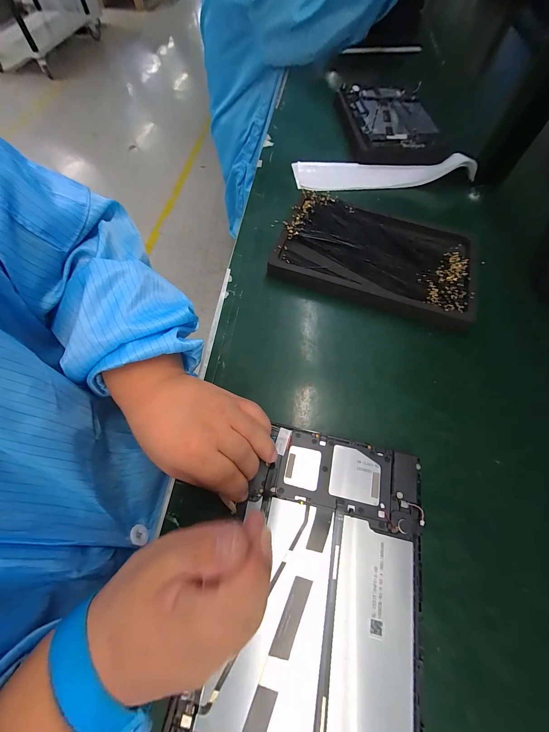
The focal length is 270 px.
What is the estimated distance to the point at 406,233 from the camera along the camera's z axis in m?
0.359

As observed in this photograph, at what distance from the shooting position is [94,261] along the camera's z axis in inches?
8.00

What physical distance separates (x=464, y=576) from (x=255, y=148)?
3.265ft

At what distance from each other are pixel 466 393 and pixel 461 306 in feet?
0.334

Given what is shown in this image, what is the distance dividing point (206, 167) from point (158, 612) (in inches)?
83.46

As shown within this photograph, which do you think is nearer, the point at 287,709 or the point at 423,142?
the point at 287,709

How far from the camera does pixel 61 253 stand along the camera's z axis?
0.662 feet

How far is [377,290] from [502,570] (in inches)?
11.11

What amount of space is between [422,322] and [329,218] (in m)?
0.190

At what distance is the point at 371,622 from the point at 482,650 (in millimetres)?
85

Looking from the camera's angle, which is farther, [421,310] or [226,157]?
[226,157]

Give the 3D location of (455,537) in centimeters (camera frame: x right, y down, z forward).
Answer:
(15.1, 14.2, 22.6)

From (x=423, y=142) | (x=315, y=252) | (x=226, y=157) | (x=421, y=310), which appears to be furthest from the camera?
(x=226, y=157)

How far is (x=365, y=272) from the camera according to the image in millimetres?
338

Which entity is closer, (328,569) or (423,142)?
(328,569)

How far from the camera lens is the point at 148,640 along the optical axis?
0.119 metres

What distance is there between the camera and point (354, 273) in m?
0.339

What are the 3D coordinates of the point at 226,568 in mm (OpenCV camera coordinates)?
(-22, 92, 123)

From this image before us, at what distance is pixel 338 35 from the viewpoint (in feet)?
1.821

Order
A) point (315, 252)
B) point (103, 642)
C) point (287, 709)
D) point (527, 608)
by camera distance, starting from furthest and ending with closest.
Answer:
1. point (315, 252)
2. point (527, 608)
3. point (287, 709)
4. point (103, 642)

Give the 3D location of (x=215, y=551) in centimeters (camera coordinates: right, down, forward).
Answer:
(-2.7, 8.5, 12.5)

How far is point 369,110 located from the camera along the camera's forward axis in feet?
1.647

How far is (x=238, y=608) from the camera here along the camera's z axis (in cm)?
11.9
